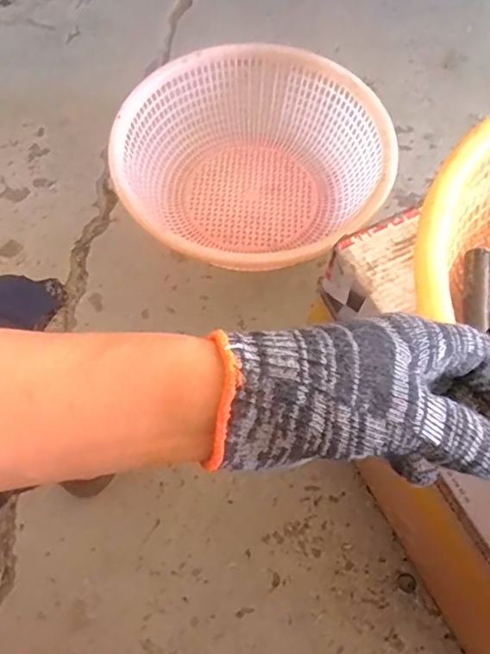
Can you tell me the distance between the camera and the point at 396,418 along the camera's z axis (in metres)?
0.191

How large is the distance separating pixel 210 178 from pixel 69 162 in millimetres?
242

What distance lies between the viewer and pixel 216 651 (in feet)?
1.970

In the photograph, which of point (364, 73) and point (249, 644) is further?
point (364, 73)

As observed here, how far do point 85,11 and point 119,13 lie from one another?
0.219ft

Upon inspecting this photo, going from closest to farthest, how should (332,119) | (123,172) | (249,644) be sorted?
(249,644), (123,172), (332,119)

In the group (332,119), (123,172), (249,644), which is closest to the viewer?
(249,644)

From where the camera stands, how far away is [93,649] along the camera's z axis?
605mm

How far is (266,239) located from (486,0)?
2.337ft

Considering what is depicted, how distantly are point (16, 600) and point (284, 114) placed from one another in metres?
0.802

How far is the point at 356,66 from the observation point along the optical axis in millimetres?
997

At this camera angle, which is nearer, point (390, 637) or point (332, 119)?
point (390, 637)

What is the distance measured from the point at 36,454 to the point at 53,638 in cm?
53.6

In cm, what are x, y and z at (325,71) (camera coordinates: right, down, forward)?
(12.5, -39.7, 81.5)

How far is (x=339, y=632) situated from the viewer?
24.12 inches

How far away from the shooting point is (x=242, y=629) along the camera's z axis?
61.0 centimetres

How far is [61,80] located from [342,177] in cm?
56.5

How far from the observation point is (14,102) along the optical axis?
0.954m

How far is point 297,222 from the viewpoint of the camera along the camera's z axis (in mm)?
850

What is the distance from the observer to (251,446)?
20.7 cm

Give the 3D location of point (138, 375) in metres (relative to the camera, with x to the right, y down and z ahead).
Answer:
(-0.040, 0.018, 0.195)

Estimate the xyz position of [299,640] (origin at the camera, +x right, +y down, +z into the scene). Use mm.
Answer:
(63, 363, 608)

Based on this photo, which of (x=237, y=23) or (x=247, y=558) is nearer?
(x=247, y=558)
